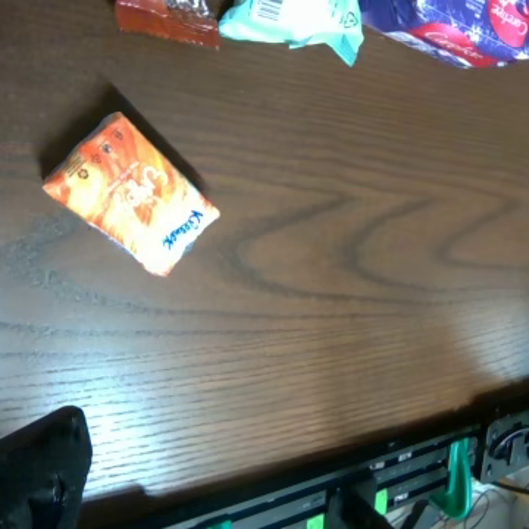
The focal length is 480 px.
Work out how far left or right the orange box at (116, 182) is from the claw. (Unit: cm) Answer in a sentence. The horizontal offset in the image from the tool tip to the orange box at (116, 182) is 9.7 centimeters left.
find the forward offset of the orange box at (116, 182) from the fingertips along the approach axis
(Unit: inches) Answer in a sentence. Along the tool axis, the orange box at (116, 182) sits beyond the tool tip by 6.2 inches.
